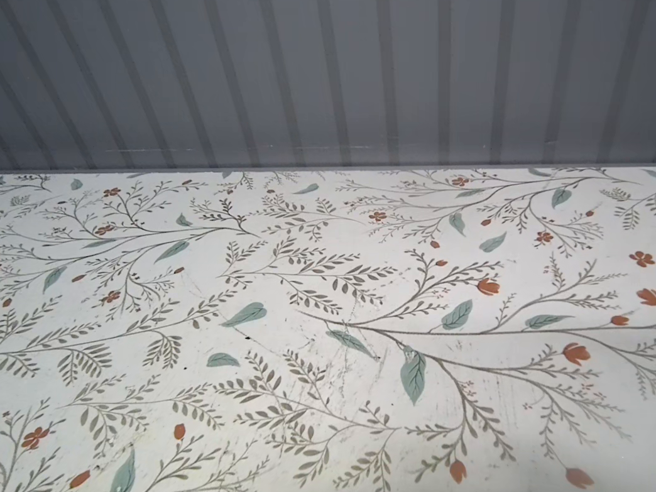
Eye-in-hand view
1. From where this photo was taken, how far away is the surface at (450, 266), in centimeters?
I'd say 31.3 cm.
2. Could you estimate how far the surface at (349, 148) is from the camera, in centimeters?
About 50.1 cm from the camera.
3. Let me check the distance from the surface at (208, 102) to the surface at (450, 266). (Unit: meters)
Roughly 0.343 m.
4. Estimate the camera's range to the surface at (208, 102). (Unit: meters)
0.519 m from the camera.
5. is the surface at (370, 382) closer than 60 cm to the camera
Yep.
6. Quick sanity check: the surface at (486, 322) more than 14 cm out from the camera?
Yep.
